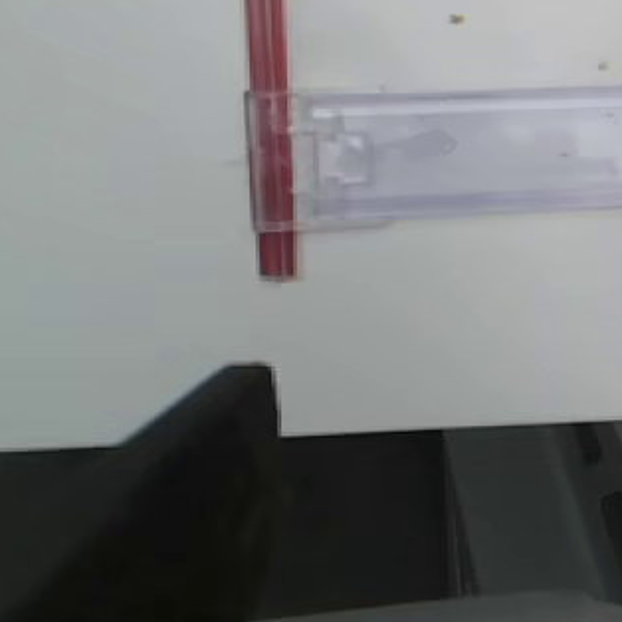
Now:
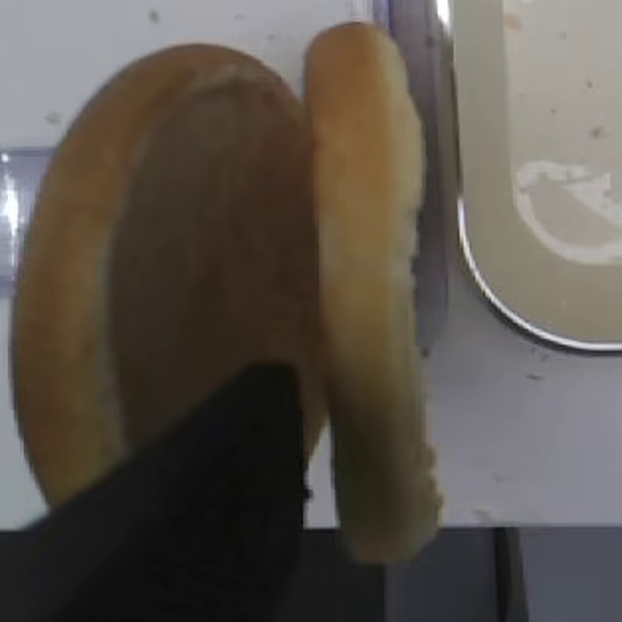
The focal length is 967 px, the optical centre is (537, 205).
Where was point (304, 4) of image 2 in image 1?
out of view
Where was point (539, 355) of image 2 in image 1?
out of view
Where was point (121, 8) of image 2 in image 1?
out of view
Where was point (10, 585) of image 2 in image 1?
on the gripper
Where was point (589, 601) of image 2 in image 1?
out of view
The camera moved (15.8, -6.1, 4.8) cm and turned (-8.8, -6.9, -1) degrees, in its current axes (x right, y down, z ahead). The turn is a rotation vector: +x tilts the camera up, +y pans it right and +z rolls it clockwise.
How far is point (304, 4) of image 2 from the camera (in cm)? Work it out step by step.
In image 1: out of view, so can't triangulate
Depth ≈ 20.5 cm
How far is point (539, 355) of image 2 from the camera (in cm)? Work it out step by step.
In image 1: out of view, so can't triangulate
Depth ≈ 22.8 cm
